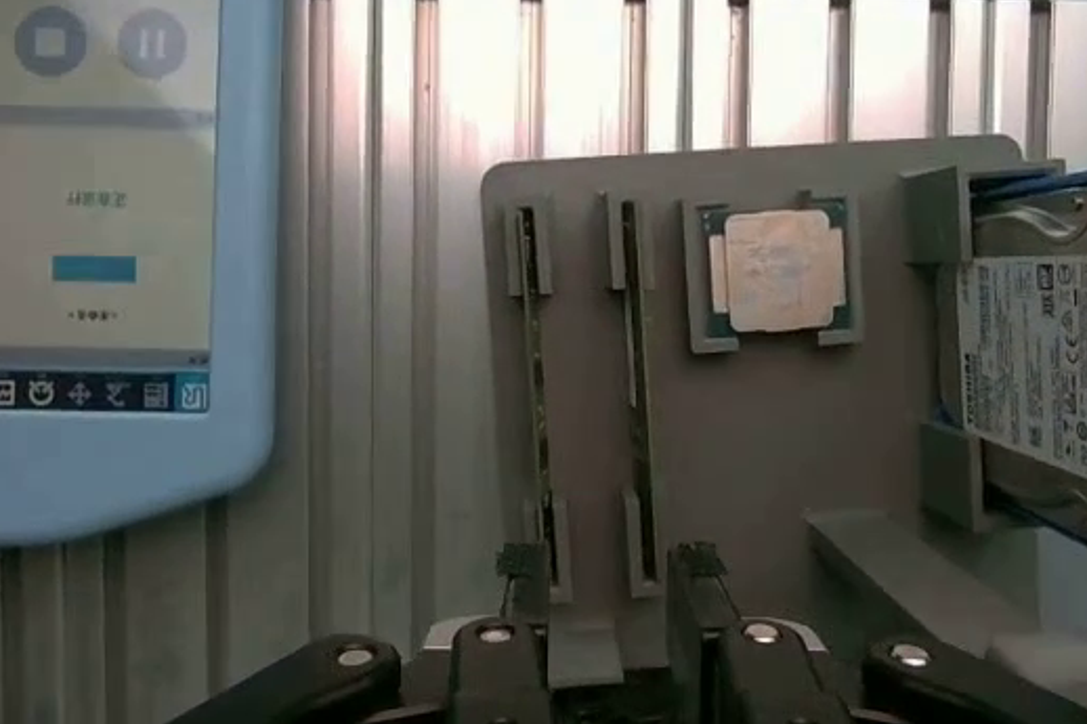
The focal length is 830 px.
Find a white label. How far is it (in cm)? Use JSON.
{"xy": [1022, 309], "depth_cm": 25.2}
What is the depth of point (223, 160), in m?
0.277
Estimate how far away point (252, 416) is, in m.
0.276
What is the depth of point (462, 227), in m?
0.314
